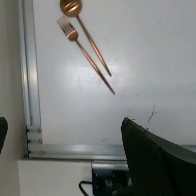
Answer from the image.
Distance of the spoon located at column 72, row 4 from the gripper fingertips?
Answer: 377 mm
